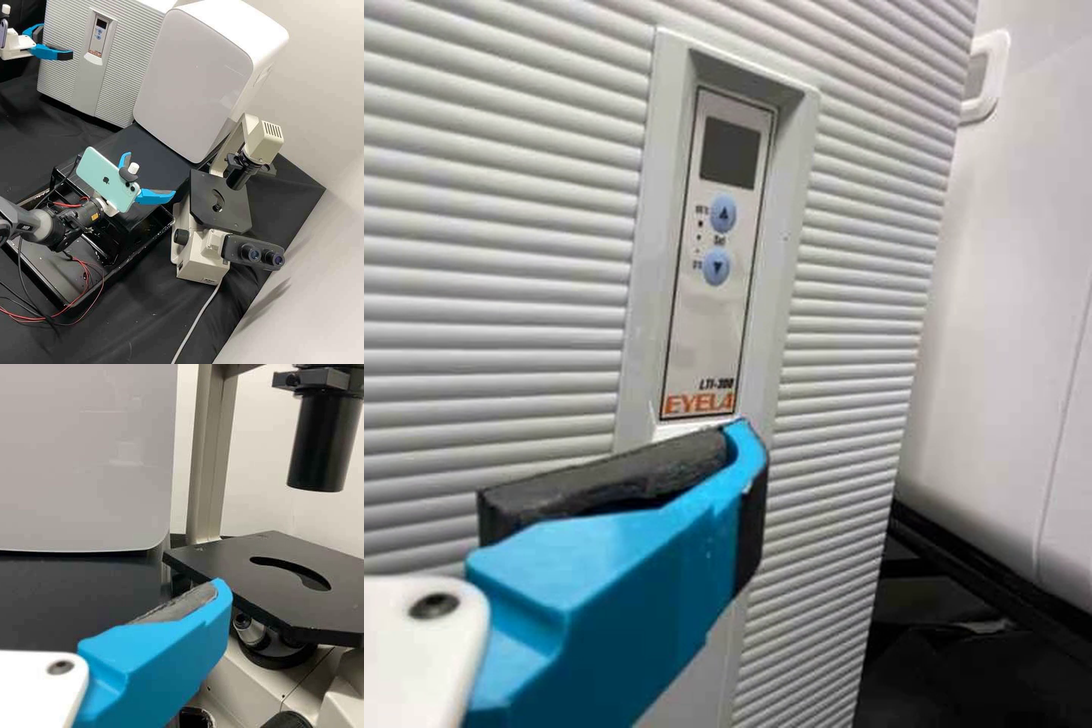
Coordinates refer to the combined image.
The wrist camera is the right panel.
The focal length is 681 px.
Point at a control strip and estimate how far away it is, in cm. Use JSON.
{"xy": [723, 303], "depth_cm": 24.7}
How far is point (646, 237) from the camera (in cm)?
22.0
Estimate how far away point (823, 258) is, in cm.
27.4
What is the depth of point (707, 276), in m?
0.240
